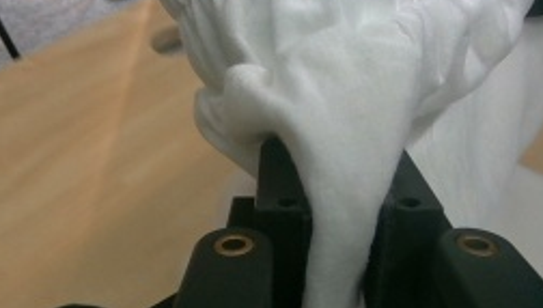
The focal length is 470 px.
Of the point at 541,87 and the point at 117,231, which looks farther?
the point at 117,231

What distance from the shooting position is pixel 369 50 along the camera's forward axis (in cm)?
10.3

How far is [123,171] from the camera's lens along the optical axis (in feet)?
1.130

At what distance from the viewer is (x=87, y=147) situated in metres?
0.361

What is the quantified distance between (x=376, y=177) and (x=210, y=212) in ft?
0.784

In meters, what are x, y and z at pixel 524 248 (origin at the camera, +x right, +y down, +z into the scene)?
(0.161, 0.060, 0.291)

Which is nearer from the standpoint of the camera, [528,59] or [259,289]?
[259,289]

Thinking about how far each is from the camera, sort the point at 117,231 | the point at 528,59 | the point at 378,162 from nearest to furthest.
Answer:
the point at 378,162 < the point at 528,59 < the point at 117,231

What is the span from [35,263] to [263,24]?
25.8 cm

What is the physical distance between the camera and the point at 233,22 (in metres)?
0.106

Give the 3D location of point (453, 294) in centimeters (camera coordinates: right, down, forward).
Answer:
(2.6, 2.0, 6.5)

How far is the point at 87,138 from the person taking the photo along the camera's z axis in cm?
36.7

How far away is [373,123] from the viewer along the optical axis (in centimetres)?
9.4

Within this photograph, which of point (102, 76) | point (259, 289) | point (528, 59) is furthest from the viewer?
point (102, 76)

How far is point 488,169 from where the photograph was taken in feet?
0.539

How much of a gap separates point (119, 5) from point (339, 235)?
1.729m

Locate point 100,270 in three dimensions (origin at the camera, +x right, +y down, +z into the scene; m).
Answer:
(-0.106, 0.072, 0.292)

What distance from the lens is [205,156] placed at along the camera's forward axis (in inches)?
13.95

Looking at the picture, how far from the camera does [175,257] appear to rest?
29.6cm

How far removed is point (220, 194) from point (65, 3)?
1.590m

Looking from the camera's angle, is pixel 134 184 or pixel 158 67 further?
pixel 158 67

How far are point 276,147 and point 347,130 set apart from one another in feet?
0.052
